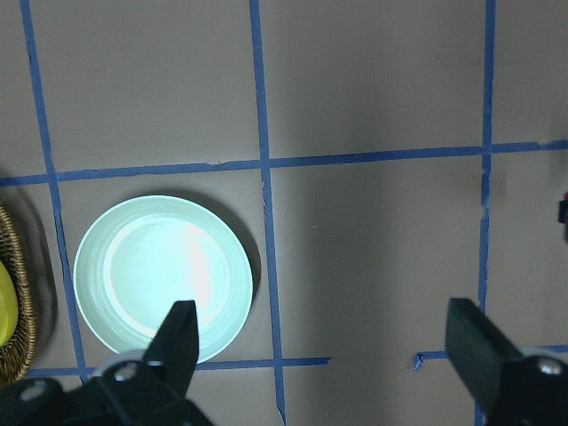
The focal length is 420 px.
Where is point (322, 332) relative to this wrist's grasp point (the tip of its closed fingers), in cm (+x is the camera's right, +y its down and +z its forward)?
(2.5, 10.0, 31.9)

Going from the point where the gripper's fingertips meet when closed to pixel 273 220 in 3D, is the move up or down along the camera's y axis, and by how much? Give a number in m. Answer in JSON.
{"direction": "up", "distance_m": 0.029}

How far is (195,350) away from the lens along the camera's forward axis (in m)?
0.143

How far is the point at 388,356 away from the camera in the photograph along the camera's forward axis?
48.1 cm

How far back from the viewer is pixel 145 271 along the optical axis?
466 mm

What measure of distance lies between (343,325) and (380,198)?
151 millimetres

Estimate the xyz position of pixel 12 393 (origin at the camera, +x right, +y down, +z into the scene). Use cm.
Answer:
(-6.1, 4.0, 9.1)

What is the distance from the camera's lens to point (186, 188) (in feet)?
1.498

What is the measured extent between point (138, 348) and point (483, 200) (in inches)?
16.42

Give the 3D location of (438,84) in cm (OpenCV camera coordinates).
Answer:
(15.5, -13.3, 43.4)

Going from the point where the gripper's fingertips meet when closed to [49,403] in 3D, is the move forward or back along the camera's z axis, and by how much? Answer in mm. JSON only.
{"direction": "back", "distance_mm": 69}

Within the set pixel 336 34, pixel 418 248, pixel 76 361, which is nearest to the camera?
pixel 336 34

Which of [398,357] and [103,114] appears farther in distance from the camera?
[398,357]

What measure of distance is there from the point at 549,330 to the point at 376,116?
31.5 centimetres

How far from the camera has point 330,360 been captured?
0.484m

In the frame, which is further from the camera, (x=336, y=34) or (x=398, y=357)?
(x=398, y=357)

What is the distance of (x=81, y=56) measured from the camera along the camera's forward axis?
0.437 meters

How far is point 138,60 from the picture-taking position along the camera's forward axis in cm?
43.7

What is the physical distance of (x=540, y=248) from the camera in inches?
18.04

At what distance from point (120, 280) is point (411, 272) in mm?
327

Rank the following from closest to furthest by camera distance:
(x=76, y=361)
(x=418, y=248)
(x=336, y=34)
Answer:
1. (x=336, y=34)
2. (x=418, y=248)
3. (x=76, y=361)

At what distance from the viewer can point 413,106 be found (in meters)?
0.438

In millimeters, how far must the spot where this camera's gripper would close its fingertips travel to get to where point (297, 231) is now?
302

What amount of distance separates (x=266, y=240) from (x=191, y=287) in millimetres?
101

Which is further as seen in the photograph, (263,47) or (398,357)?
(398,357)

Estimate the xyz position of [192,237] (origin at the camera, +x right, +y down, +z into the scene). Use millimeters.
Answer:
(-109, 28, 458)

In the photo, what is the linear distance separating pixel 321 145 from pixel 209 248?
6.56 inches
